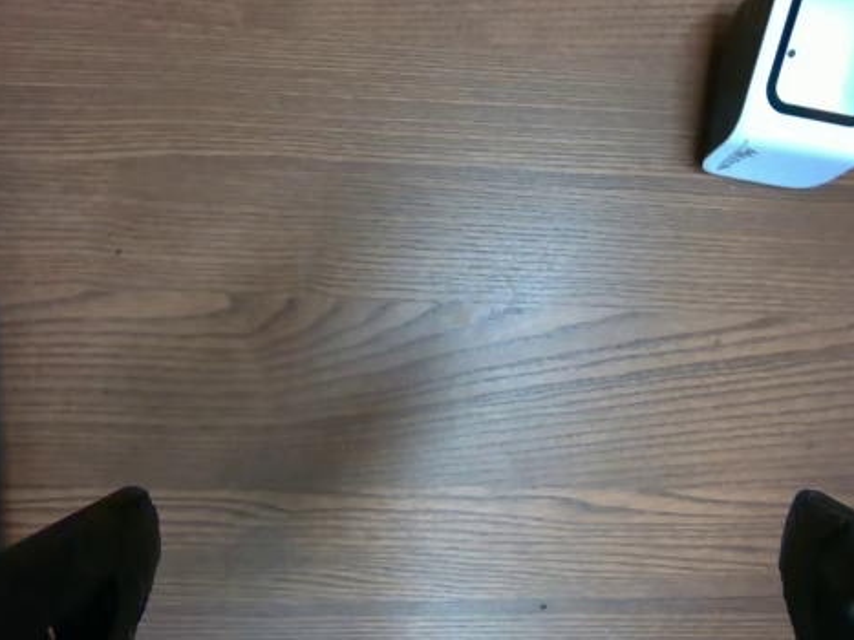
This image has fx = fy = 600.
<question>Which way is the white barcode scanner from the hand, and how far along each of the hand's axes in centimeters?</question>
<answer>20.4 to the right, 5.7 up, 30.2 forward</answer>
